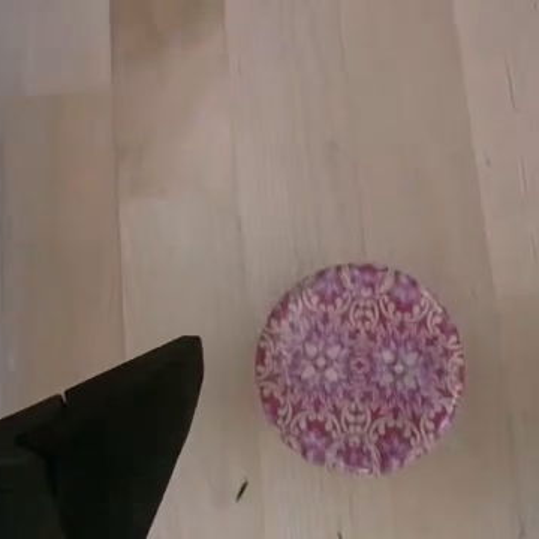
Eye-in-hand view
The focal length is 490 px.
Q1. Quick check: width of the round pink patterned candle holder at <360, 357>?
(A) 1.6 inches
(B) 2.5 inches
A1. (B) 2.5 inches

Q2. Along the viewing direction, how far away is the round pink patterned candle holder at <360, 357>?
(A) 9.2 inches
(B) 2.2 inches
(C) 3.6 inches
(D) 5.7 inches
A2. (D) 5.7 inches

